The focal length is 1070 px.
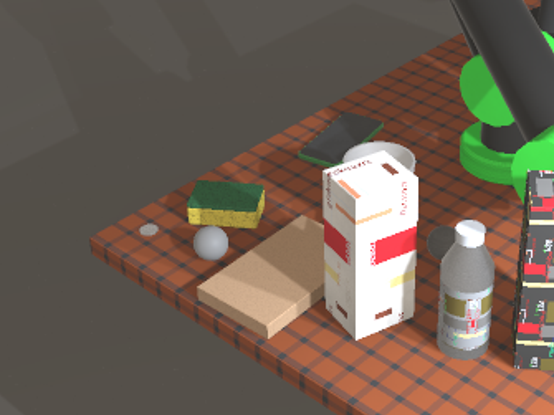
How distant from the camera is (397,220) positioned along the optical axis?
1.133 meters

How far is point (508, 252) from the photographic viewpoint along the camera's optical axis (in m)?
1.316

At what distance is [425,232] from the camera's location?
1.357 m

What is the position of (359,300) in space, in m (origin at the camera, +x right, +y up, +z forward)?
(0.090, -0.100, 1.165)

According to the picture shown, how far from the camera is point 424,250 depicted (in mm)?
1326

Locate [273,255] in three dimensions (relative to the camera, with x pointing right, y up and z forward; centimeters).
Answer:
(-0.4, -5.8, 129.7)

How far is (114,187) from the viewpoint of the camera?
266.2cm

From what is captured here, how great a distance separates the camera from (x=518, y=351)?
3.717 feet

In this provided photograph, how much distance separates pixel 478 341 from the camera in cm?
115.0

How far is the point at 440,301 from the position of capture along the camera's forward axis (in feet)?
3.755

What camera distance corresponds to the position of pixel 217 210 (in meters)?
1.373
